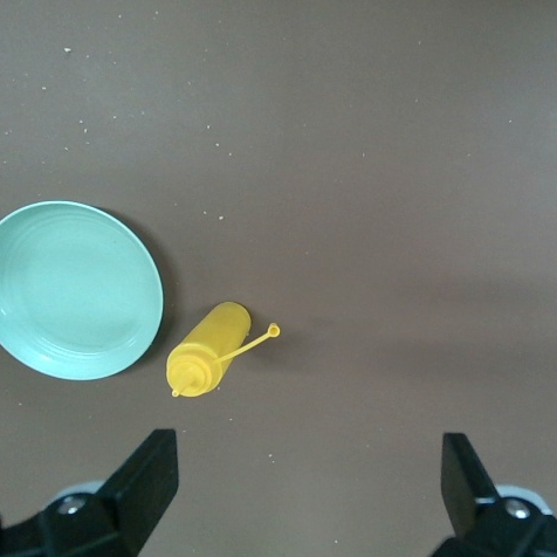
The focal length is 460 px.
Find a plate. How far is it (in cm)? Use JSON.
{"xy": [68, 290], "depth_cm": 50.2}
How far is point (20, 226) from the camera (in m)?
0.47
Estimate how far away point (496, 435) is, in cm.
54.8
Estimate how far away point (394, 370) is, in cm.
52.7
